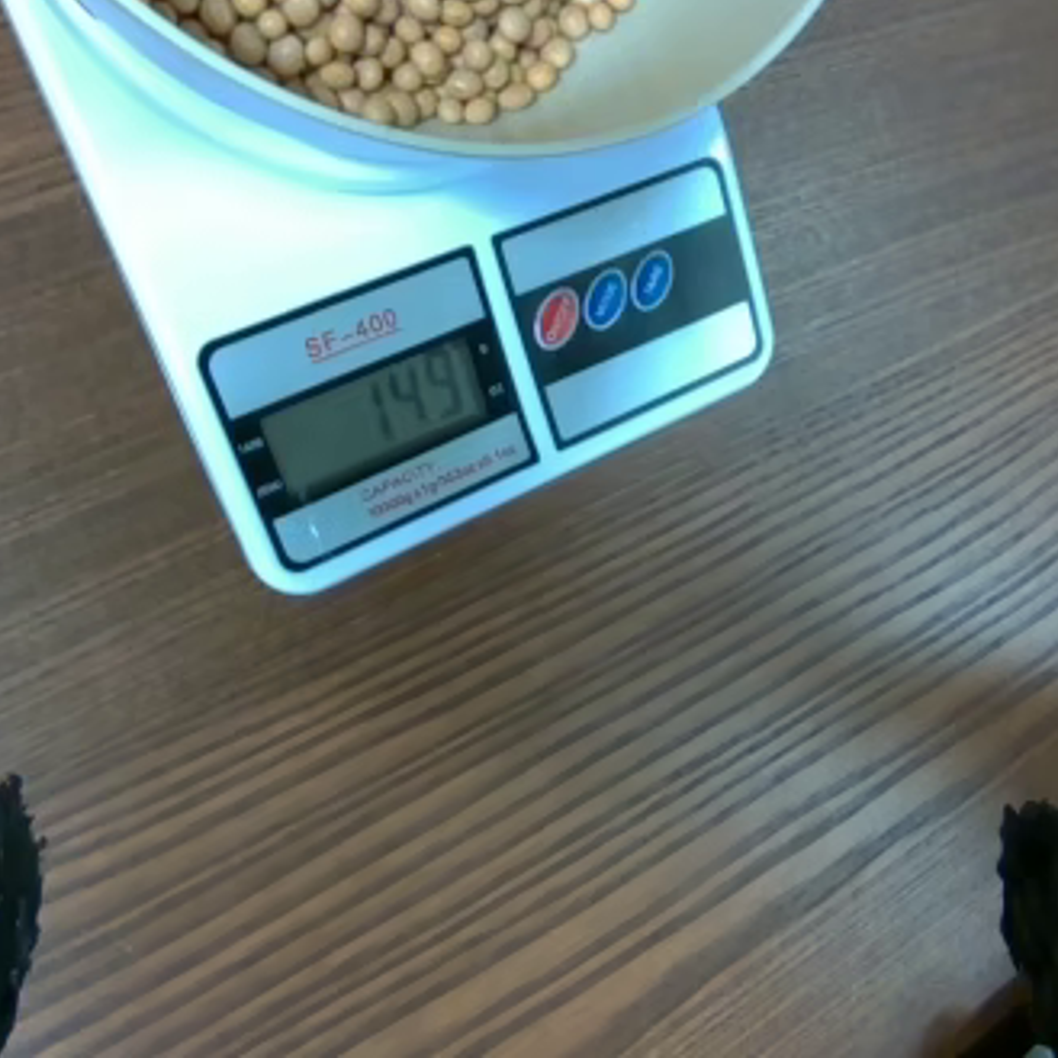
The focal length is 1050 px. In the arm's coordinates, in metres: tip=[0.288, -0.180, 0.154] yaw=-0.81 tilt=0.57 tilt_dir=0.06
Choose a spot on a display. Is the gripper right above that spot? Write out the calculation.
Display: at (345, 432)
Spot straight below the gripper: (272, 600)
Offset right in the image ≈ 0.014 m
Offset up in the image ≈ 0.041 m
Image right, in the arm's axes = (cos(yaw), sin(yaw)) = (cos(-0.81), sin(-0.81)) = (0.689, -0.724)
Image up, in the arm's axes = (-sin(yaw), cos(yaw)) = (0.724, 0.689)
Move = offset right × image right + offset up × image up = 0.014 × (0.689, -0.724) + 0.041 × (0.724, 0.689) = (0.039, 0.018) m
Target = tip + move = (0.288, -0.180) + (0.039, 0.018) = (0.327, -0.162) m
Length of the move = √(0.039² + 0.018²) = 0.043 m
Lined up (within 0.02 m)? 0.043 ≥ 0.02, so no
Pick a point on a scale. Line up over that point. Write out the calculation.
Scale: at (432, 329)
Spot straight below the gripper: (272, 600)
Offset right in the image ≈ 0.034 m
Offset up in the image ≈ 0.064 m
Image right, in the arm's axes = (cos(yaw), sin(yaw)) = (cos(-0.81), sin(-0.81)) = (0.689, -0.724)
Image up, in the arm's axes = (-sin(yaw), cos(yaw)) = (0.724, 0.689)
Move = offset right × image right + offset up × image up = 0.034 × (0.689, -0.724) + 0.064 × (0.724, 0.689) = (0.070, 0.019) m
Target = tip + move = (0.288, -0.180) + (0.070, 0.019) = (0.358, -0.161) m
Length of the move = √(0.070² + 0.019²) = 0.073 m
Lined up to begin with (within 0.02 m)? 0.073 ≥ 0.02, so no
